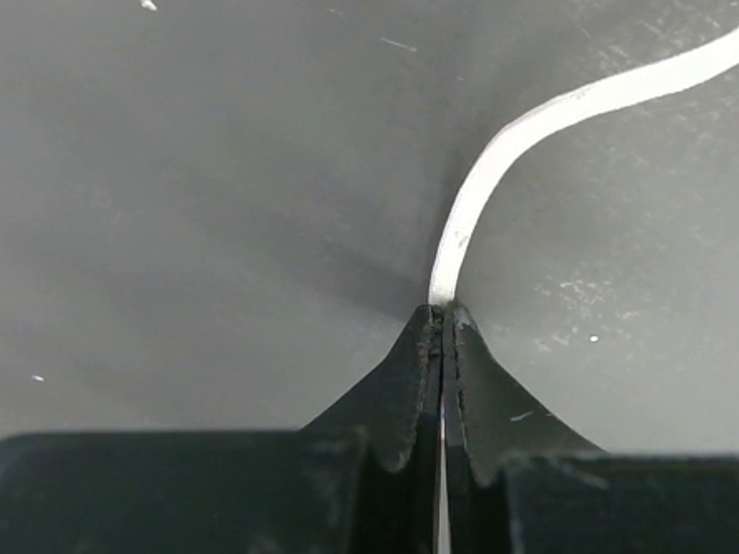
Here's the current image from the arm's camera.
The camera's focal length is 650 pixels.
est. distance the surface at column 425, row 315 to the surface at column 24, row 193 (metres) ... 0.09
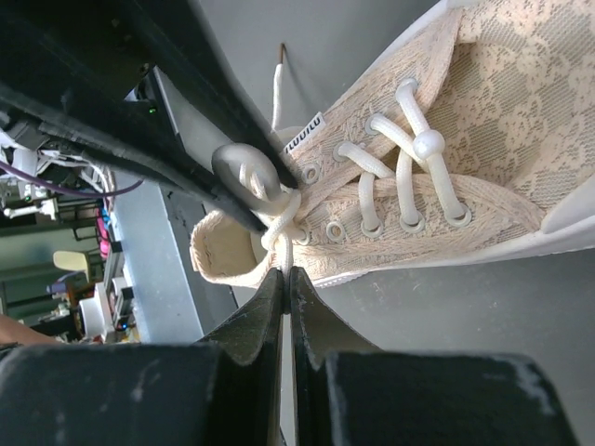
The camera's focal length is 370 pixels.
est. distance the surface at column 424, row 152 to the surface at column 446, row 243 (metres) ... 0.03
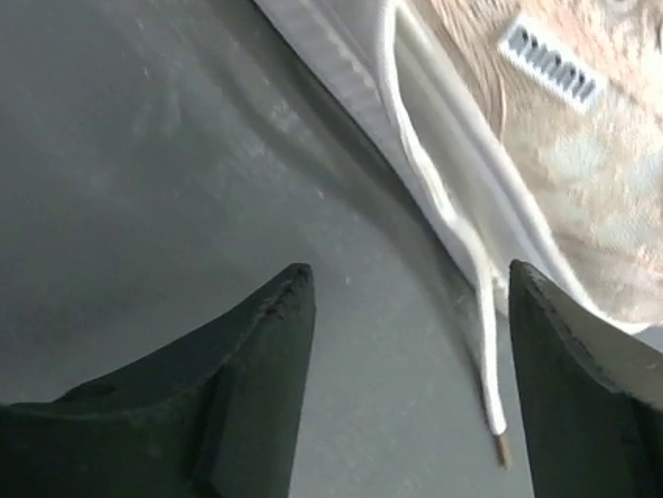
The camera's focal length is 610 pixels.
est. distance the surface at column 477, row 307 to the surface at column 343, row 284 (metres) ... 0.06
